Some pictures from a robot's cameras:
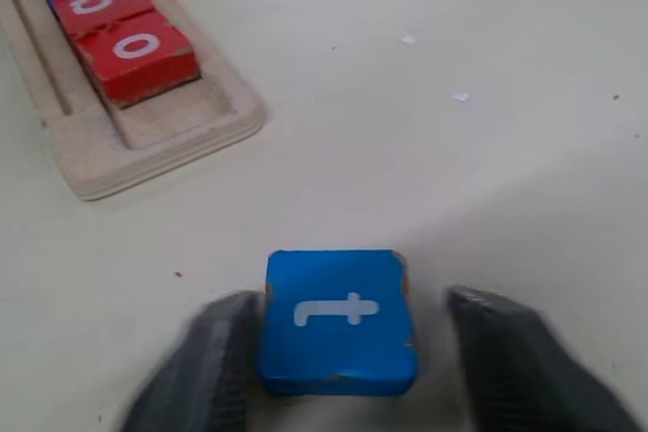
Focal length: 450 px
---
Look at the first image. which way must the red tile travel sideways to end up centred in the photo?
right
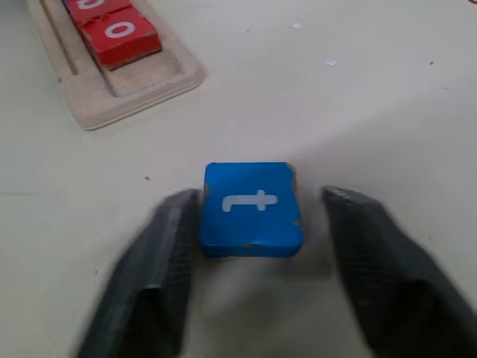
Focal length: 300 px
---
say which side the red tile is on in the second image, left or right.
left
